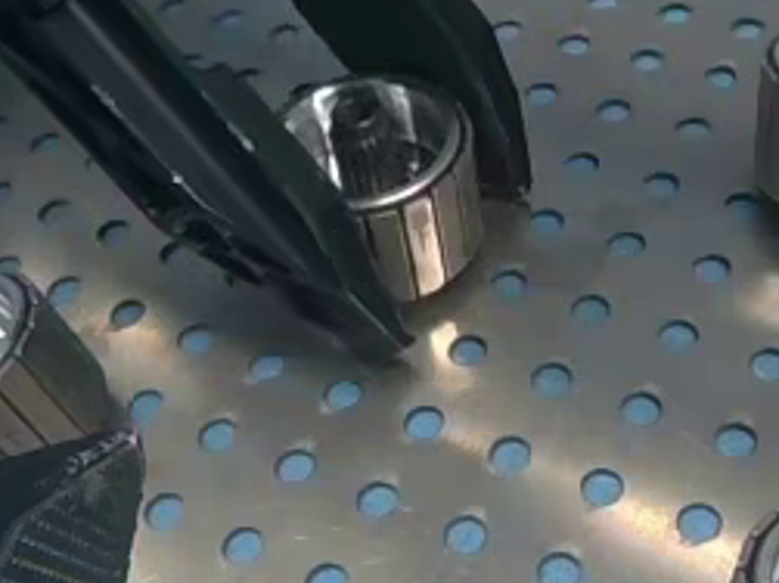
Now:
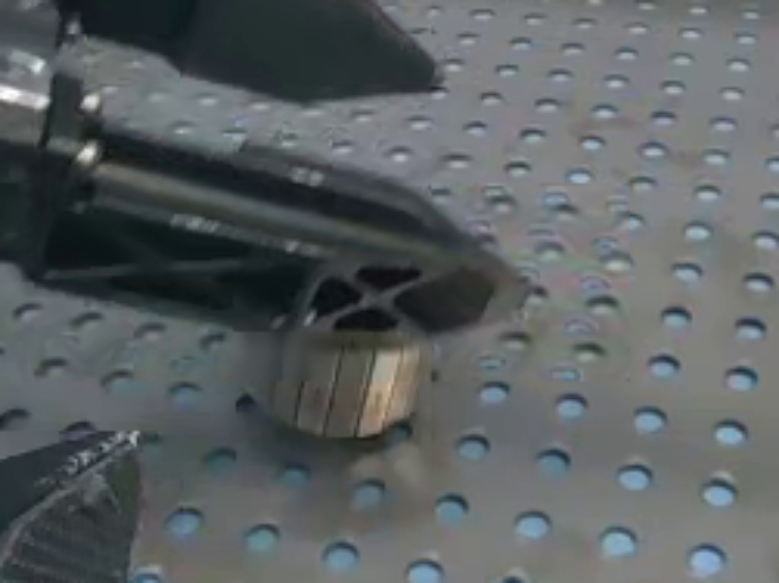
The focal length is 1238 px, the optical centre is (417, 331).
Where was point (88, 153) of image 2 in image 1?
moved
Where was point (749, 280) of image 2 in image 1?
out of view
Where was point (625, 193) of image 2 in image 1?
out of view
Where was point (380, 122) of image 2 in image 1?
out of view
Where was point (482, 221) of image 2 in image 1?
out of view
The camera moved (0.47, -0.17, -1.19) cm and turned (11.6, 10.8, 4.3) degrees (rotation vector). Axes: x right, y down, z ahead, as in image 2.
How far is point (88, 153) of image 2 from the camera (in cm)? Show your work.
Match in image 1: it moved, so can't triangulate
Estimated depth ≈ 18.0 cm
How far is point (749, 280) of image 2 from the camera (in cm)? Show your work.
Match in image 1: out of view, so can't triangulate
Estimated depth ≈ 28.5 cm
